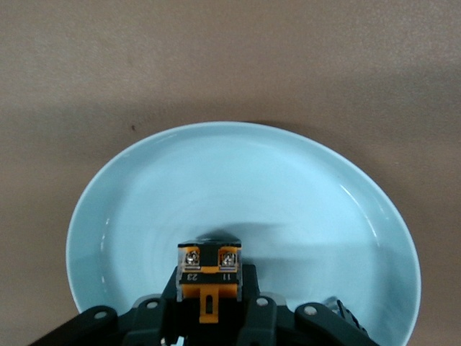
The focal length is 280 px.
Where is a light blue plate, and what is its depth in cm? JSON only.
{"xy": [322, 233], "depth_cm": 14.5}
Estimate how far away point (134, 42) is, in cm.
13.0
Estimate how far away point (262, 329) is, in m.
0.09
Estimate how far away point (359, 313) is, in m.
0.16
